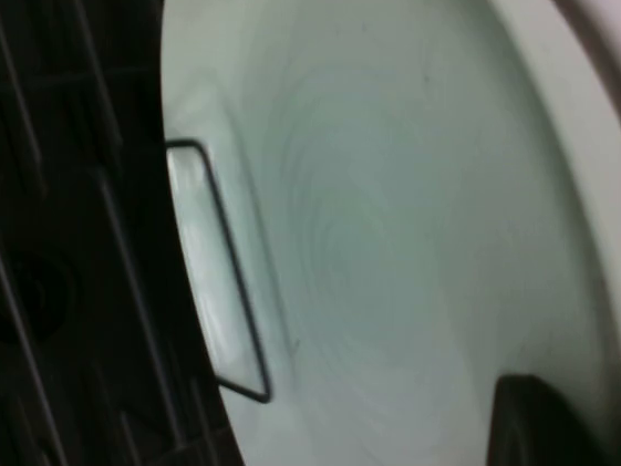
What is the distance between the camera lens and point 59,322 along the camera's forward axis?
254 millimetres

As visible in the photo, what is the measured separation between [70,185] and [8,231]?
0.027 metres

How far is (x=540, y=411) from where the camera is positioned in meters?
0.099

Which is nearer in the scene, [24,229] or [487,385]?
[487,385]

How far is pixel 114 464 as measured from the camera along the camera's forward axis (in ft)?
0.890

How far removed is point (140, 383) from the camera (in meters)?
0.272

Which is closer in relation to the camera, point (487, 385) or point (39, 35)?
point (487, 385)

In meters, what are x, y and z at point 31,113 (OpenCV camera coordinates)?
(-0.100, -0.043, 0.240)

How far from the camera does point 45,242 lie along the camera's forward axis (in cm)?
24.8

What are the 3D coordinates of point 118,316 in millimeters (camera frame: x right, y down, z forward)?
(-76, 33, 264)

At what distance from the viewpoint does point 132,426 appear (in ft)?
0.895

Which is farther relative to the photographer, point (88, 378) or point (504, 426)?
point (88, 378)

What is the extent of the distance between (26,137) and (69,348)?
8.1 cm

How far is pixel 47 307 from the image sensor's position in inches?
9.87

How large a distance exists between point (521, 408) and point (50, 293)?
0.199 meters

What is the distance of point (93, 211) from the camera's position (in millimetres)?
255

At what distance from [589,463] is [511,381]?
0.027m

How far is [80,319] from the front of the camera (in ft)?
0.844

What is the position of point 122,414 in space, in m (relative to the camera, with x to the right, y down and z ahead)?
(-0.077, 0.074, 0.270)

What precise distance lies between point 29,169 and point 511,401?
19.8 centimetres

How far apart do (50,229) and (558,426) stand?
0.672 ft
